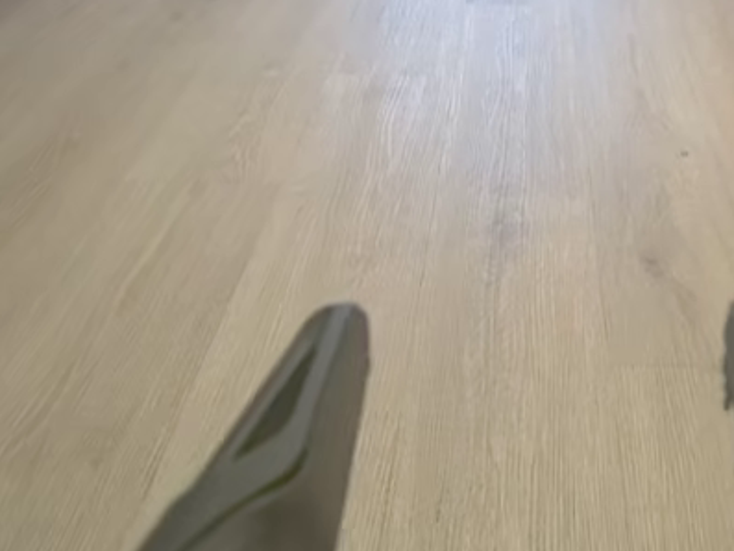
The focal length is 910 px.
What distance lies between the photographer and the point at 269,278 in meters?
0.95

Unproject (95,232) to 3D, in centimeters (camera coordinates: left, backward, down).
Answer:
(28.1, -104.7, -4.9)

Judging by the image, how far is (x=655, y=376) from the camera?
78.3cm

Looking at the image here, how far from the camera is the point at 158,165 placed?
3.771ft

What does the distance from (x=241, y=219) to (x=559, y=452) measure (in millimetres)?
471

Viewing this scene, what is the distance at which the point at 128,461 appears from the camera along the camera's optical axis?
30.68 inches

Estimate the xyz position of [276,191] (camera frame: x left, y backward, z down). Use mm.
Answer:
(100, -1087, -98)

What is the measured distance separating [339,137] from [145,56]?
16.04 inches

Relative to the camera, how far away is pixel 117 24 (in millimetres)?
1523

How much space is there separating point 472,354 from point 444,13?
82.6 centimetres

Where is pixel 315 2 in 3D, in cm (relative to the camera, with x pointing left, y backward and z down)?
(8.6, -155.4, -45.8)

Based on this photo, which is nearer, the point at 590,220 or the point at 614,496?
the point at 614,496

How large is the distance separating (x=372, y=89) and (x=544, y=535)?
2.527ft

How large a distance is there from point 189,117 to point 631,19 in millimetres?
717

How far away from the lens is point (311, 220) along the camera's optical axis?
40.53 inches

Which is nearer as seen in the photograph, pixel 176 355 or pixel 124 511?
pixel 124 511

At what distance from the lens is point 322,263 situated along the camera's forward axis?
3.166ft

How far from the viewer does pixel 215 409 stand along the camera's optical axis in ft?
2.67

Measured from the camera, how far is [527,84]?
1264 mm

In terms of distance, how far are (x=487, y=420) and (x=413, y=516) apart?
0.11m
